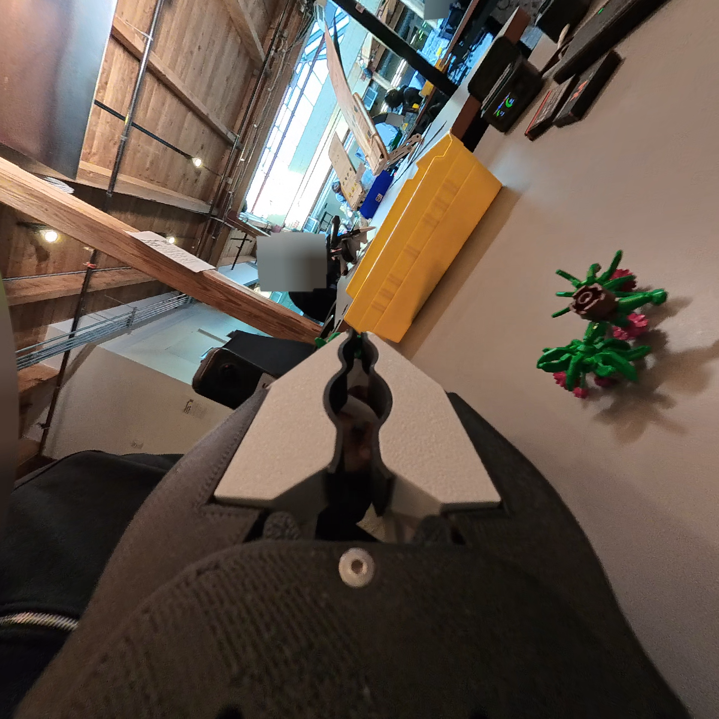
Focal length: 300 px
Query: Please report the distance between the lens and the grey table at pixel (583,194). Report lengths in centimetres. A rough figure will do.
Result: 25 cm
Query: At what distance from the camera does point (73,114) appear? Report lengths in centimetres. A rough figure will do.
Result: 168 cm
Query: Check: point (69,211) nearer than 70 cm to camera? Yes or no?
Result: No
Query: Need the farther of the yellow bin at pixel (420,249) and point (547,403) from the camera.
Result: The yellow bin at pixel (420,249)
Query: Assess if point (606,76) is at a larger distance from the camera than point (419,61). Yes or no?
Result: No
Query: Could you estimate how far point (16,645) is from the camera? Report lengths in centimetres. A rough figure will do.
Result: 20 cm
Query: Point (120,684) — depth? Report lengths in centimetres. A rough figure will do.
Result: 4 cm
